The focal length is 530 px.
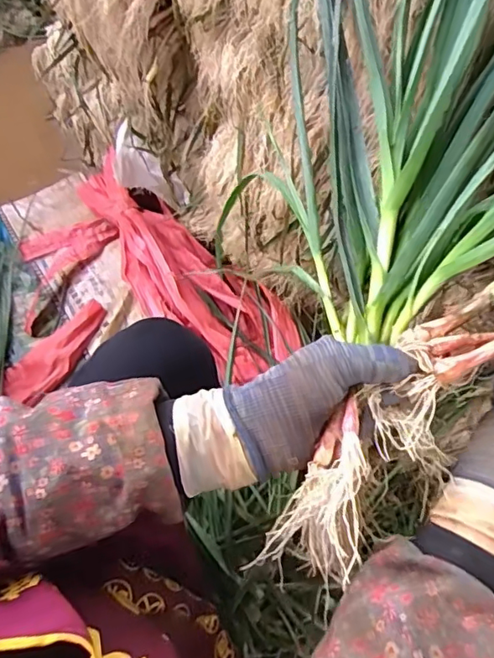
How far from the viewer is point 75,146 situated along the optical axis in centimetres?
128.9

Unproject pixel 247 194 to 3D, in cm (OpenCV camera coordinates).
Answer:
(0.1, -18.1, 69.8)

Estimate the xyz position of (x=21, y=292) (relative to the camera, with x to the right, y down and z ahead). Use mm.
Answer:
(-451, -77, 1070)

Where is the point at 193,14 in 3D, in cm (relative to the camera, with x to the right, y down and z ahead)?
(-6.4, -37.8, 62.0)

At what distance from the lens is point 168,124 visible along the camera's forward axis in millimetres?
858

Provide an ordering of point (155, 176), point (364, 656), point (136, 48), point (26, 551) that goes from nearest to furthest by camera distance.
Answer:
point (364, 656)
point (26, 551)
point (136, 48)
point (155, 176)

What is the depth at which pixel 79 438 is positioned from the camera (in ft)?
1.166

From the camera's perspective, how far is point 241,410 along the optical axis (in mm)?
346

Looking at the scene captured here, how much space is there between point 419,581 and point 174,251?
2.386 feet

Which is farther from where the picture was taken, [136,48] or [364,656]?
[136,48]

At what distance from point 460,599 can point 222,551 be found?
46.4 cm

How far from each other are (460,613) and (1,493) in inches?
10.98

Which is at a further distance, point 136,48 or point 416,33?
point 136,48

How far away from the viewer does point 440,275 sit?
355 millimetres

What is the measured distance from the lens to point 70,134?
130.3 cm

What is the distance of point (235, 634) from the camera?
2.171ft

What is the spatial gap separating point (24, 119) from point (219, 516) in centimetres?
117.0

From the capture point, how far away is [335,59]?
16.21 inches

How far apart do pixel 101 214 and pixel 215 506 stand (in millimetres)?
623

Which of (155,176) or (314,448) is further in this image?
(155,176)

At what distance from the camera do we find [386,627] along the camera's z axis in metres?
0.314

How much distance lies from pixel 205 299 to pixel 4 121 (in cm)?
92.7

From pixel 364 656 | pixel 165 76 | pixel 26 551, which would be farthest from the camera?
pixel 165 76
